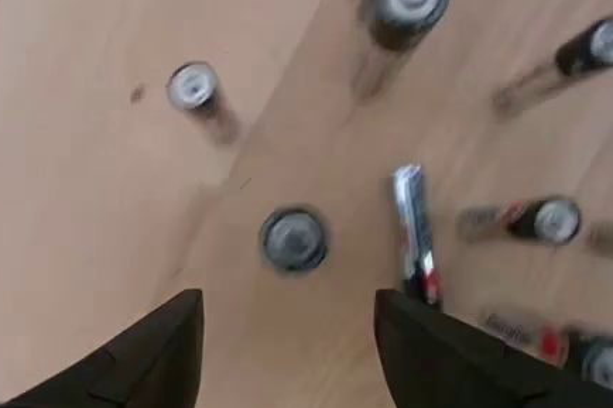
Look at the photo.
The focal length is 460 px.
If every pixel's y were replaced by height minus y, which side would the black-and-copper battery located at column 192, row 86 land on, left or right?

left

Rotate the picture so its right edge becomes the top. Is the black-and-copper battery located at column 192, row 86 now above or below the dark battery located at column 600, row 50?

below

Suppose someone nudged the dark battery located at column 600, row 50 farther from the gripper. In the camera's view, would it shift right or left?

right

